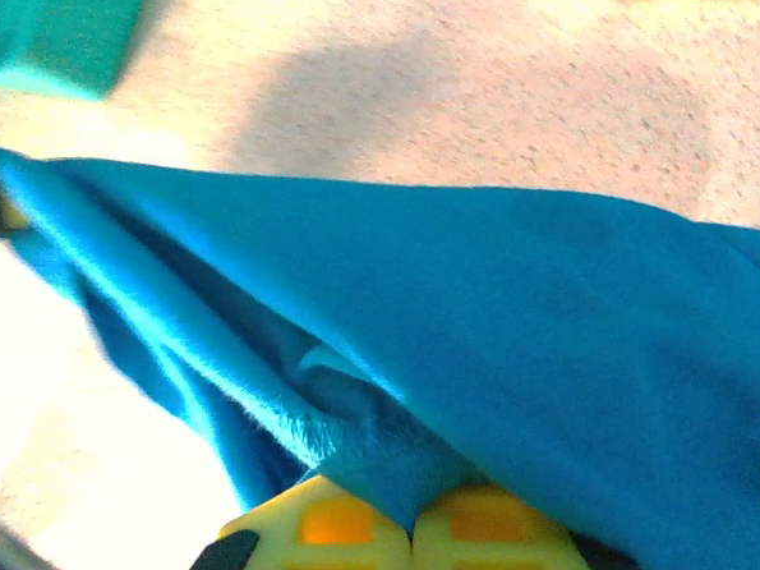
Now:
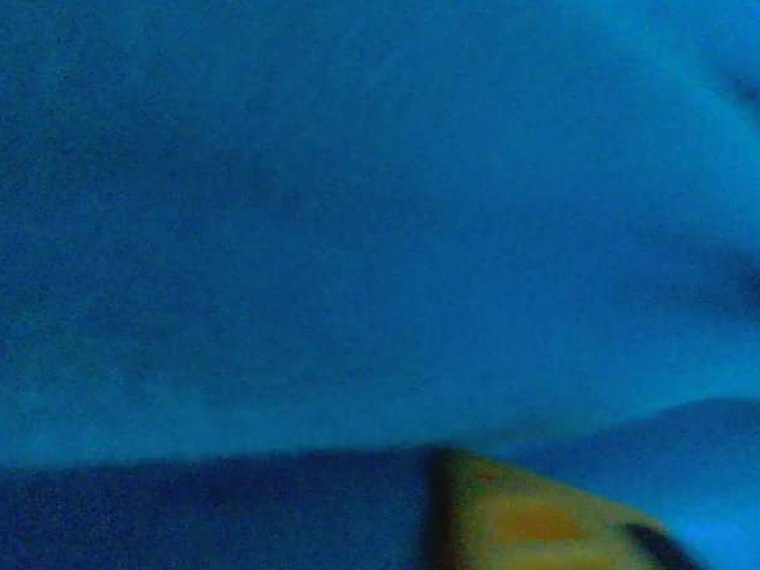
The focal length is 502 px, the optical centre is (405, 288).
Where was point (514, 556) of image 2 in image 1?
on the gripper
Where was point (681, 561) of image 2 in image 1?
on the gripper
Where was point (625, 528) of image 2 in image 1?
on the gripper
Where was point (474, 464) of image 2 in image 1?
on the gripper
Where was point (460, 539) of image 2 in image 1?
on the gripper
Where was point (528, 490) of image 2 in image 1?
on the gripper
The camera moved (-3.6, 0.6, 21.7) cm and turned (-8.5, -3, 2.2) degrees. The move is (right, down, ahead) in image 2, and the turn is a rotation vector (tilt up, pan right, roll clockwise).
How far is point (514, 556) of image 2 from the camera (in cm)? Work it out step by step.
In image 1: it moves with the camera, so can't triangulate
Depth by eye: about 5.7 cm
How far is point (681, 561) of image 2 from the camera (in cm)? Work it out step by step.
In image 1: it moves with the camera, so can't triangulate
Depth by eye: about 5.6 cm
